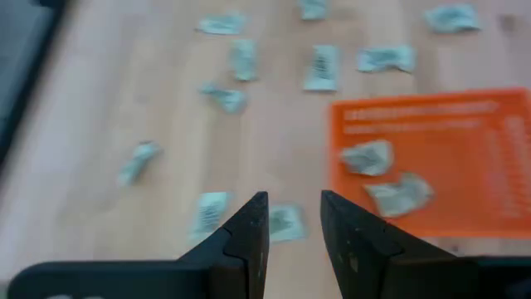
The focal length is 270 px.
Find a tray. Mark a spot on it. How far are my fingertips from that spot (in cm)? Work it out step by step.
Where the fingertips would meet: pixel (292, 199), depth ≈ 11.0 cm
Tray: pixel (431, 158), depth ≈ 25.4 cm
Ahead = object depth − fingertip depth = 25.4 − 11.0 = 14.4 cm
Right of the fingertips ≈ 14.6 cm
Down from the fingertips ≈ -1.3 cm
Total distance = √(ahead² + right² + down²) = √(14.4² + 14.6² + (-1.3)²) = 20.5 cm
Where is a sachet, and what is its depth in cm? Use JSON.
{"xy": [284, 223], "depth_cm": 26.1}
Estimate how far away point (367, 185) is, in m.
0.26
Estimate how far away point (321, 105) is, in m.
0.30
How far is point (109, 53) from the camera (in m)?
0.41
